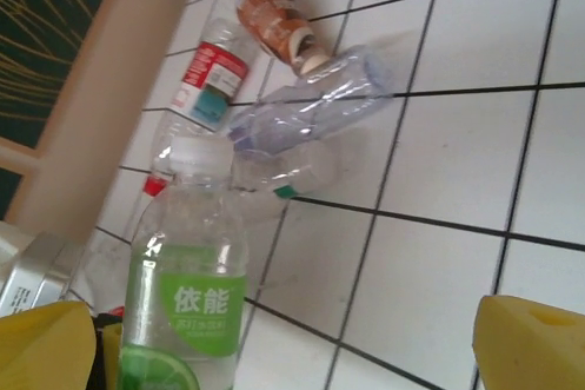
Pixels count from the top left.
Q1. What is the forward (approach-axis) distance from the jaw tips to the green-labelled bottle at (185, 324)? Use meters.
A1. 0.089 m.

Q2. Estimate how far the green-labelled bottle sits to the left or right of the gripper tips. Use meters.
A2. 0.043 m left.

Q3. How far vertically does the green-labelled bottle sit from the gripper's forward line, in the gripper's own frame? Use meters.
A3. 0.097 m down.

